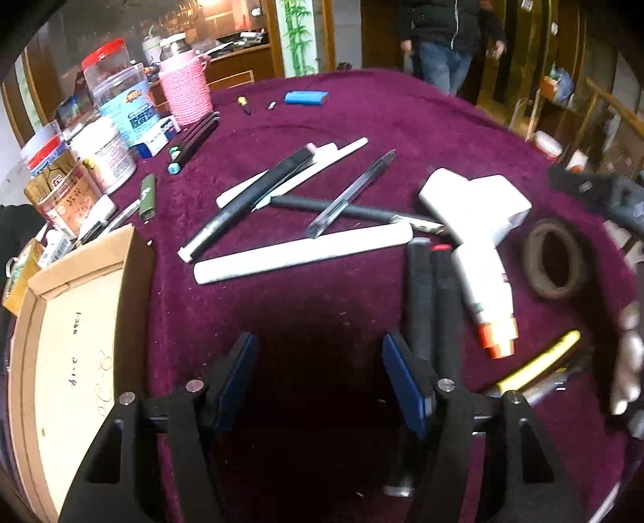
Find a long white bar. Give the pixel, then the depth in centimetres.
(302,253), 15 centimeters
I want to know how far the spot at pixel (362,478) is from the camera. Round it. Tell me briefly.
Estimated at 9 centimeters.
Can you see an orange cap? Answer yes or no.
Yes
